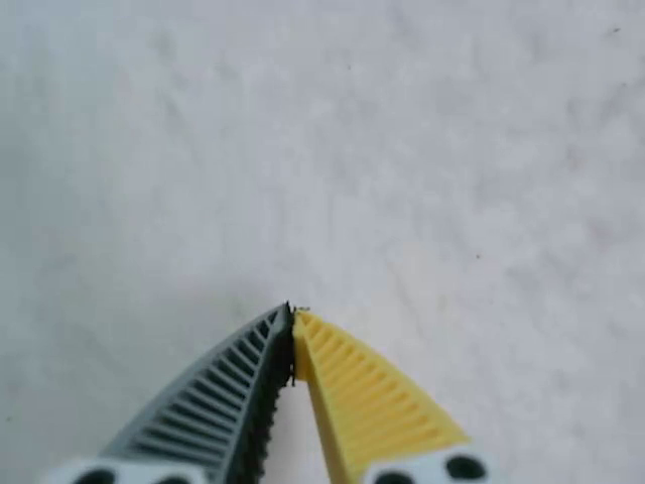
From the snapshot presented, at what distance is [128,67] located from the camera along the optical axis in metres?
0.163

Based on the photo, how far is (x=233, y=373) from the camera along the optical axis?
100 millimetres

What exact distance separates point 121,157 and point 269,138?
51 mm

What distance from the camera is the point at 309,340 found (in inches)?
4.51

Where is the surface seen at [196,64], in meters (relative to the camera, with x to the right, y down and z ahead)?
(-0.046, -0.064, 0.162)

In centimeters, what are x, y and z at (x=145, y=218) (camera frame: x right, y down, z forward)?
(-6.0, -0.9, 15.2)

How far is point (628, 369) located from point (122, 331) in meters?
0.158

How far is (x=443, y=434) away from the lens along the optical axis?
0.084 m

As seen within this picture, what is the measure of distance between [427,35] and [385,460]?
0.462 feet

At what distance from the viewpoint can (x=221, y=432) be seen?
0.084 metres

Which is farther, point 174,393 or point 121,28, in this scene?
point 121,28

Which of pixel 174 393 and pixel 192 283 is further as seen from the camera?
pixel 192 283

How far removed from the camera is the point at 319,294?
0.146 metres

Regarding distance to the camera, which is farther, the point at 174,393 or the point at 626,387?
the point at 626,387

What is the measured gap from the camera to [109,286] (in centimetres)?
14.8

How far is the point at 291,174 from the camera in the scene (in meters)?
0.154

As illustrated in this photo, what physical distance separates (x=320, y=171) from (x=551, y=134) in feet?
0.257

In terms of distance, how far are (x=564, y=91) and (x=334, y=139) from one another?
8.0cm

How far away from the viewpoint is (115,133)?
158 mm

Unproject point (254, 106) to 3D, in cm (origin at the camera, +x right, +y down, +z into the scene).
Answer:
(-2.4, -4.8, 15.9)

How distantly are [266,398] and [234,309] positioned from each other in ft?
0.165
